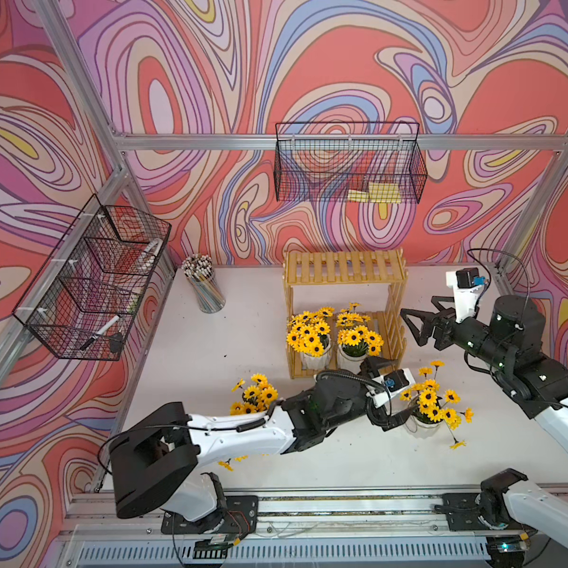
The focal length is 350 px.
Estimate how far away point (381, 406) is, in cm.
64.5
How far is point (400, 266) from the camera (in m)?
0.841
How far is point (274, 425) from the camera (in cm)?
54.7
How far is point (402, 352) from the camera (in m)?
0.860
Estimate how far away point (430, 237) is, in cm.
119.0
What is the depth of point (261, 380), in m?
0.774
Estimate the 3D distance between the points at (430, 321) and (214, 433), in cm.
38.4
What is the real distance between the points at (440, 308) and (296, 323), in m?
0.339
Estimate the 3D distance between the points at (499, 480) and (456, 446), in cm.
10.8
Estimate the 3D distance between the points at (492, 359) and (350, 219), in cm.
69.6
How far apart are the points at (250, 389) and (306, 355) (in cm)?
18.1
